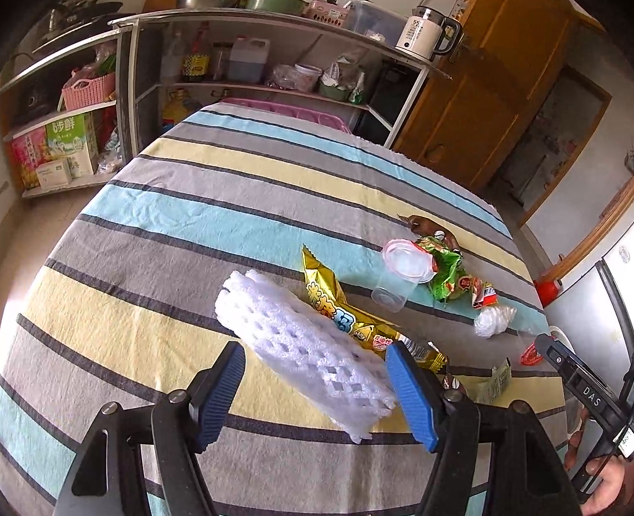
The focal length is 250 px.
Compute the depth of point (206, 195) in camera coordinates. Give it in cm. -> Roughly 20.3 cm
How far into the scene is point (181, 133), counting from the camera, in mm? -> Roughly 266 mm
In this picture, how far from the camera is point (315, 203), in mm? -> Roughly 239 mm
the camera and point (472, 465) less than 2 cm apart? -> No
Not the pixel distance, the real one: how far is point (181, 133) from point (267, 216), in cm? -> Roughly 19.4 cm
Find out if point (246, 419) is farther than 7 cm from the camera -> Yes
